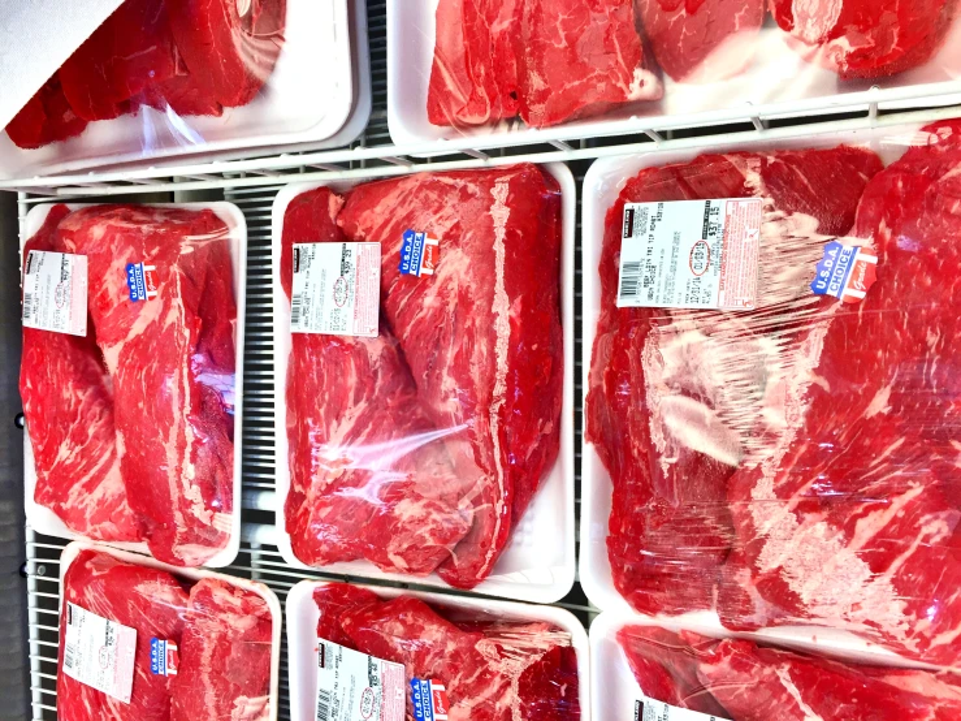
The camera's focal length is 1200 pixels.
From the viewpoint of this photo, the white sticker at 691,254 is 72.8 cm away.
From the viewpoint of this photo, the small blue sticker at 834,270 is 69.9 cm away.
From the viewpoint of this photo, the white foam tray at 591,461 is 79.1 cm away.
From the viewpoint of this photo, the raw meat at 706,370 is 73.4 cm away.
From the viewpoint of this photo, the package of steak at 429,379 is 81.9 cm away.
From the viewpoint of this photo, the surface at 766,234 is 71.6 cm away.
